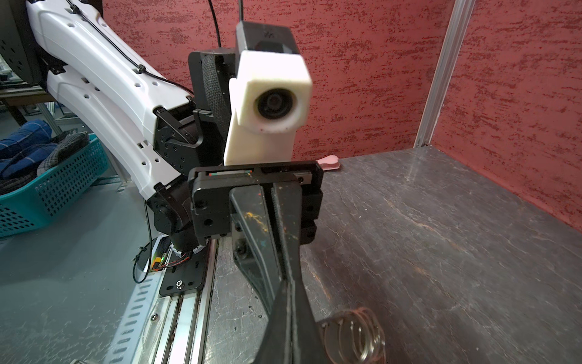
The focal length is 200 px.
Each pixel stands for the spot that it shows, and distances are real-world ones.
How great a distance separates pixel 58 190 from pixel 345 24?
0.825m

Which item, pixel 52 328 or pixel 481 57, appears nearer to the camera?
pixel 52 328

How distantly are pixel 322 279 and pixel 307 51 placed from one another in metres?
0.532

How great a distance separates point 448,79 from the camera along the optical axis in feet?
2.125

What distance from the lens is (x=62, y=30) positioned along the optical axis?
229mm

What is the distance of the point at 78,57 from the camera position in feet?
0.794

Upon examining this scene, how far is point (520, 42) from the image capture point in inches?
18.41

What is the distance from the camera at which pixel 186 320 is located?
31.1cm

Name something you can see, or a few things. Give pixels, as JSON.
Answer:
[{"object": "links", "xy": [355, 334]}]

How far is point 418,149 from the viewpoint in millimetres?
696

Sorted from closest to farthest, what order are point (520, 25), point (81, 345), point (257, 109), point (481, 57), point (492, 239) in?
point (257, 109)
point (81, 345)
point (492, 239)
point (520, 25)
point (481, 57)

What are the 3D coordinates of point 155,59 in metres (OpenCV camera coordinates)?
(-0.336, -0.282, 0.519)

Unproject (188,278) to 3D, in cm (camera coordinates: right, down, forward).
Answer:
(-17.3, 16.2, 35.7)

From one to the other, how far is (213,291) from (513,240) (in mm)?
566

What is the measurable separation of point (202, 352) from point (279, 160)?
288mm

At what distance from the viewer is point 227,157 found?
150 mm

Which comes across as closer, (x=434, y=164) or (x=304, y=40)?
(x=304, y=40)

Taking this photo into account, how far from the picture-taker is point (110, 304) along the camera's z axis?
1.097 feet
